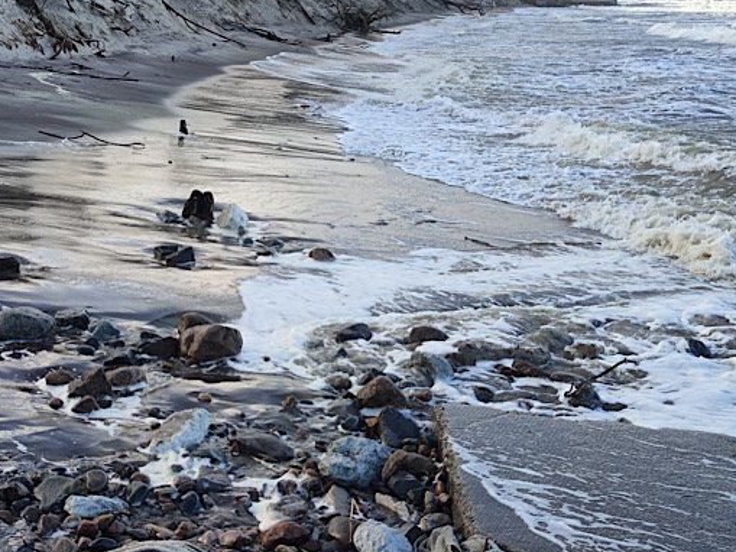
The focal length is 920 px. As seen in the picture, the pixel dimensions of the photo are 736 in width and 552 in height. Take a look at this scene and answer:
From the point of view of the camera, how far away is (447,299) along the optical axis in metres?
5.50

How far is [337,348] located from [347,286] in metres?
1.06

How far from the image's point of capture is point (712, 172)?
9.64 m

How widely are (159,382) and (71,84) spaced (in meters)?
10.7

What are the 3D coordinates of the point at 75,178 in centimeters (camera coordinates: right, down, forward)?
(-256, -85, 776)

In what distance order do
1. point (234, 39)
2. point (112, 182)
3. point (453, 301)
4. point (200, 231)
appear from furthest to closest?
1. point (234, 39)
2. point (112, 182)
3. point (200, 231)
4. point (453, 301)

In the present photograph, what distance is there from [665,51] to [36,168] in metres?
25.3

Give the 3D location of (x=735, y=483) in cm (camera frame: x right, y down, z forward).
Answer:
(125, 70, 348)

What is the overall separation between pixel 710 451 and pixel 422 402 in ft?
3.56

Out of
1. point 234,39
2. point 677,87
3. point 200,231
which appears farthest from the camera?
point 234,39

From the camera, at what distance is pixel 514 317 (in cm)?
528

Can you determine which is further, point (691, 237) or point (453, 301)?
point (691, 237)

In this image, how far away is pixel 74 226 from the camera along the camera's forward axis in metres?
6.25

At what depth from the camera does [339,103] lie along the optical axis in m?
15.8

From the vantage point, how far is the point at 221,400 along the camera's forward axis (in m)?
3.84

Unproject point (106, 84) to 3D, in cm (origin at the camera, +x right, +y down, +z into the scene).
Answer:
(-424, -310, 1427)

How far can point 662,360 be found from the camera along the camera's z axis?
4845 mm

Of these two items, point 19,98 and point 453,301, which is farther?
point 19,98

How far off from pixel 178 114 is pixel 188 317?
8326 millimetres

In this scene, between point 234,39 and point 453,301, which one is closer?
point 453,301

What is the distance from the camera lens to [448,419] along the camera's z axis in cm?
369

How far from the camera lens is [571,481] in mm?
3330

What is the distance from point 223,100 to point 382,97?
361cm
